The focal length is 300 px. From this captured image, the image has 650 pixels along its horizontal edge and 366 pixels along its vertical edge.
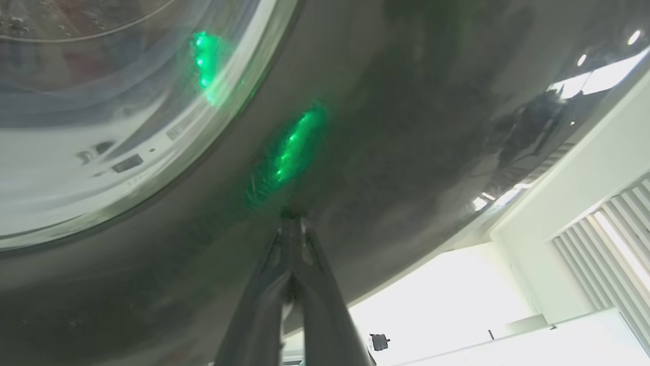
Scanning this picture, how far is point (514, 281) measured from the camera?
8.649 ft

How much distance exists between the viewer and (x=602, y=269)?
2036 mm

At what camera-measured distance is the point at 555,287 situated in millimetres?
2364

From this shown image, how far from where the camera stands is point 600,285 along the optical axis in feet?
6.711

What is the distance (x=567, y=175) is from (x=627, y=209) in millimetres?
408

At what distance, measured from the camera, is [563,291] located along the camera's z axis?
7.553 ft

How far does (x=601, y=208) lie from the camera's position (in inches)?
79.62

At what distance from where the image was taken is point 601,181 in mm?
1983

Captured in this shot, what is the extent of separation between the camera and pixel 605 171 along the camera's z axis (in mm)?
1957

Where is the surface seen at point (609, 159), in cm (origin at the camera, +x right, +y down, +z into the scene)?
(177.1, -14.7, 192.6)

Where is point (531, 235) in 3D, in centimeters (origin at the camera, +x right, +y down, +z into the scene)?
(170.4, 43.5, 253.3)

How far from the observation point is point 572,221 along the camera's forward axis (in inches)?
85.91

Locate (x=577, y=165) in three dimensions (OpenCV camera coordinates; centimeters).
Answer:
(172.6, -11.8, 212.1)

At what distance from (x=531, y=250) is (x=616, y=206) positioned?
0.743 metres
